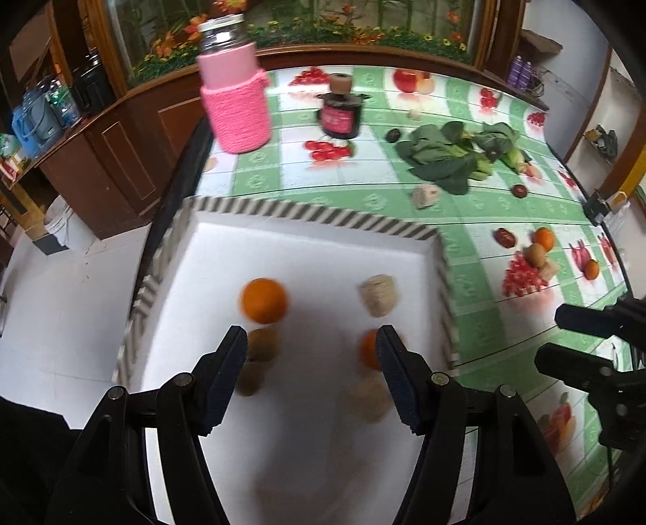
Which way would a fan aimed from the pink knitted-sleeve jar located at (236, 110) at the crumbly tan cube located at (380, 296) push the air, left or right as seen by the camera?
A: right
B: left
A: right
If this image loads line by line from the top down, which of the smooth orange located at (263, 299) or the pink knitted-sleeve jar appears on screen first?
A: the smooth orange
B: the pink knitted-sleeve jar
B: the pink knitted-sleeve jar
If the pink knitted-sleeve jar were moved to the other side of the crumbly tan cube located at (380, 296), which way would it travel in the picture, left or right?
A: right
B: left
A: right
